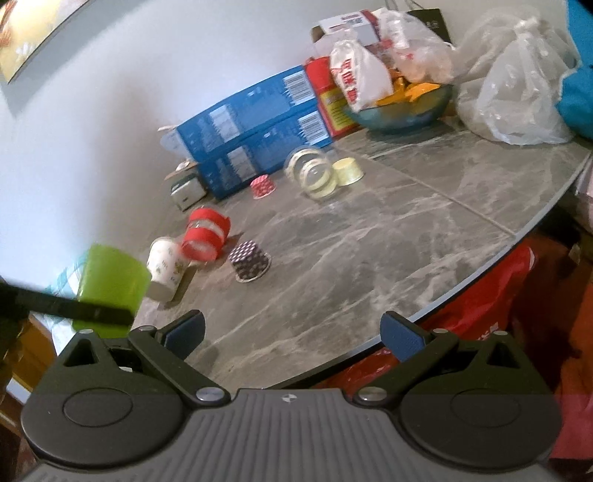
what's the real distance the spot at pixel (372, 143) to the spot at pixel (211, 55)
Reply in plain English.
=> The Euclidean distance from the spot at pixel (372, 143) to the spot at pixel (211, 55) measures 56.6 cm.
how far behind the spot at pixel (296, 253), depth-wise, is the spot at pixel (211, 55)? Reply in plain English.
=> The difference in camera distance, the spot at pixel (211, 55) minus the spot at pixel (296, 253), is 32.6 cm.
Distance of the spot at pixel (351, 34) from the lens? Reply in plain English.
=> The range from the camera to the spot at pixel (351, 34) is 42.4 cm.
